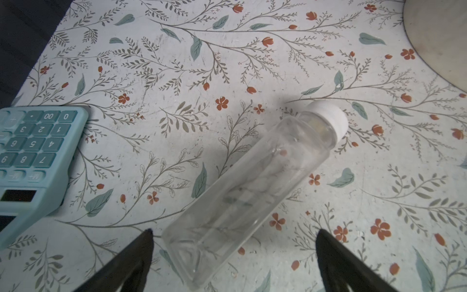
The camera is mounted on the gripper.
**In a horizontally flipped copy of this photo, is the teal calculator at <41, 132> to the left or right of the white cap at <325, 108>?**
right

**Is 'go right' good advice for getting the gripper to the teal calculator at <41, 132>, judging by the camera view?**
no

**Sweeping sideways from the photo's centre, which direction gets you to the white cap at <325, 108> before you hit the edge, right or left?**
right

